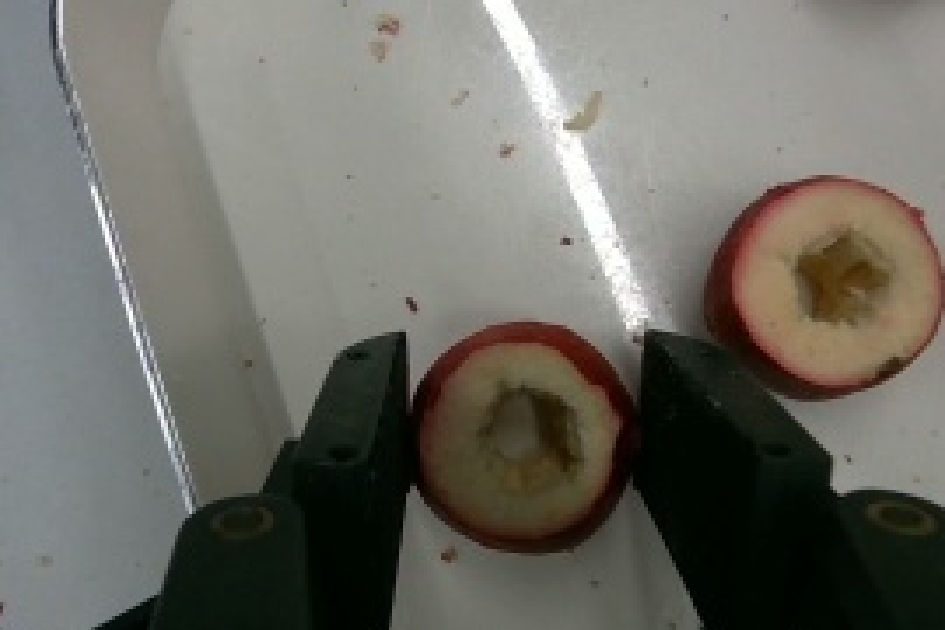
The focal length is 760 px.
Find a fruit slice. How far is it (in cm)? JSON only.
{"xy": [526, 411], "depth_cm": 8.6}
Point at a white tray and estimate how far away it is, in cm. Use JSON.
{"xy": [386, 201], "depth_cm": 11.9}
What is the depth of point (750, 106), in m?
0.12
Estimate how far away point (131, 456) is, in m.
0.12
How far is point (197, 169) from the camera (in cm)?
12.2
